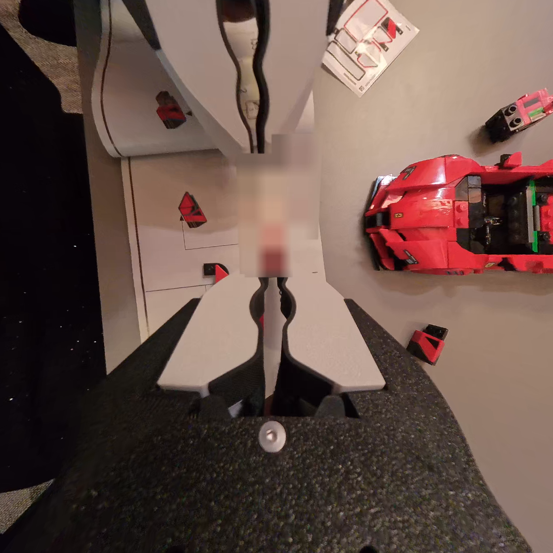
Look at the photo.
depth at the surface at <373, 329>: 8.2 cm.
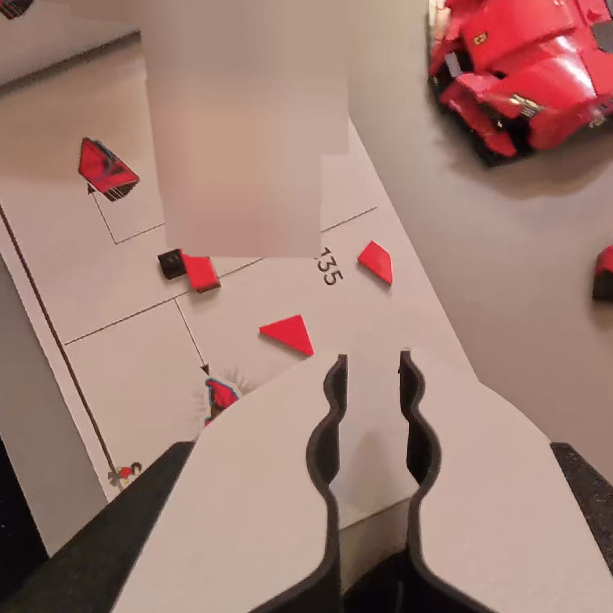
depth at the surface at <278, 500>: 8.0 cm.
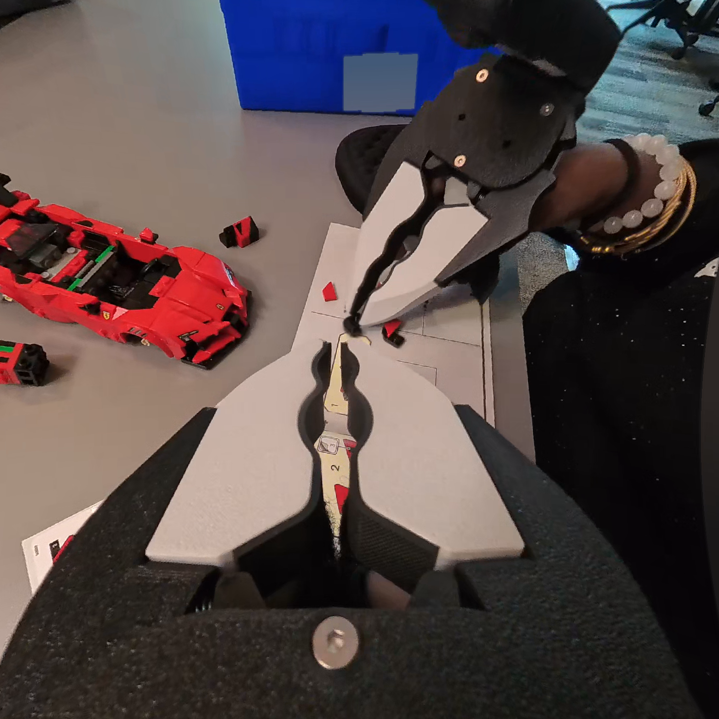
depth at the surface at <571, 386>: 25.6 cm.
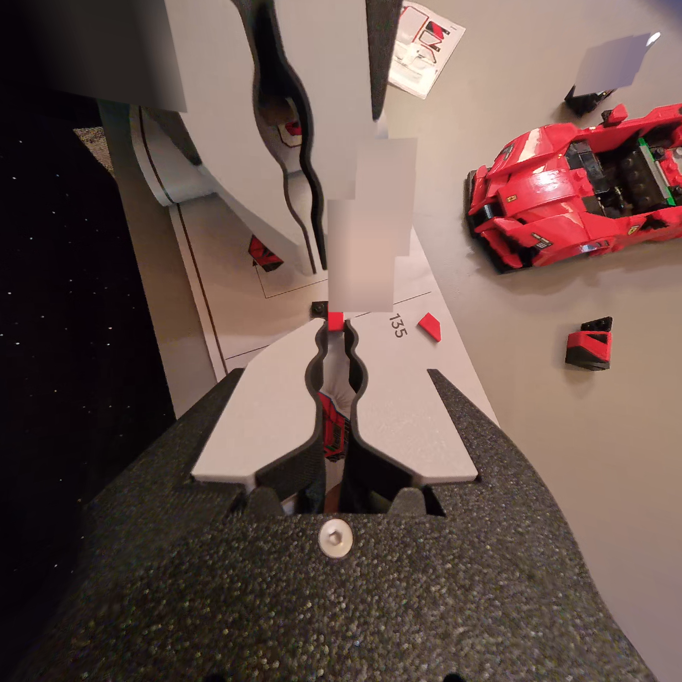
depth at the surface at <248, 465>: 6.6 cm.
